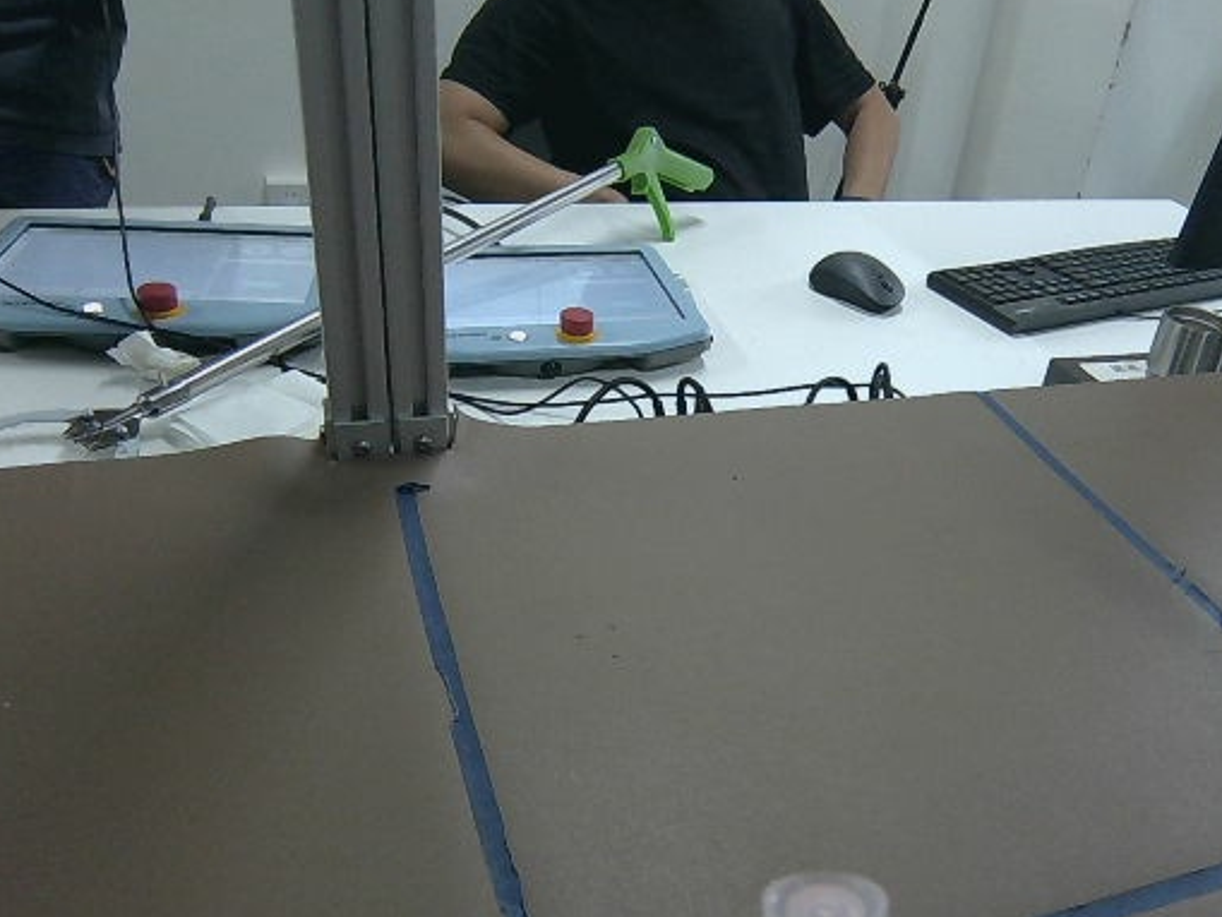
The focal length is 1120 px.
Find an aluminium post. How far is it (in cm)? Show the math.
Pixel: (375, 202)
Endpoints: (309, 211), (439, 205)
Span in the image = sqrt((439 - 309)**2 + (211 - 205)**2) = 130 px
Actual span ~ 6.0 cm
Distance = focal length * actual span / span in the image = 1120 * 6.0 / 130 = 51.7 cm
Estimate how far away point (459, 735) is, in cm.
46.4
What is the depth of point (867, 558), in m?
0.61
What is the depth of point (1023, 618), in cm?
58.1
